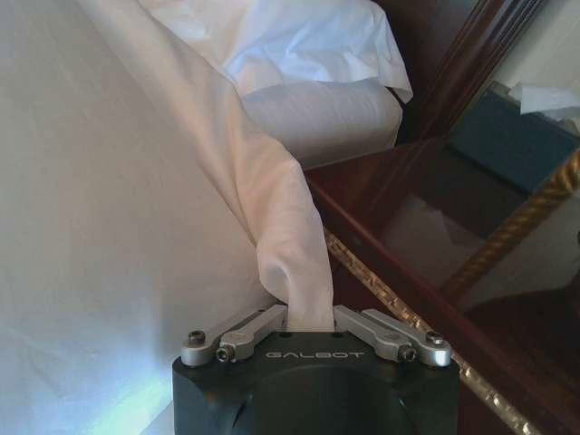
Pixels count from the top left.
### how far away is the point at [521, 150] from the camera in this shot
A) 398 millimetres B) 997 millimetres C) 1577 millimetres D) 630 millimetres
D) 630 millimetres

